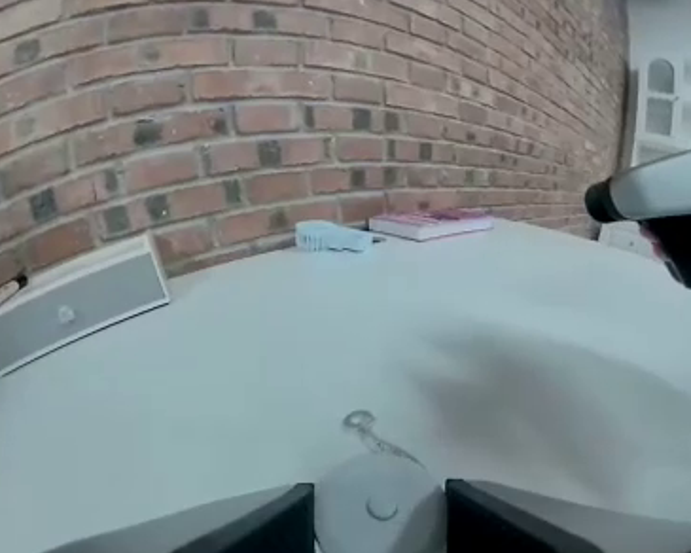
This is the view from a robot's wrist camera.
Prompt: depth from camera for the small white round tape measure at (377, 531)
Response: about 67 mm

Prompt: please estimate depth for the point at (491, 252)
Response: about 441 mm

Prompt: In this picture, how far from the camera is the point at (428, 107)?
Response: about 638 mm

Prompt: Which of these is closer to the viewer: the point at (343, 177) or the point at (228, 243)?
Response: the point at (228, 243)

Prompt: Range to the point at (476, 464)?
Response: about 107 mm

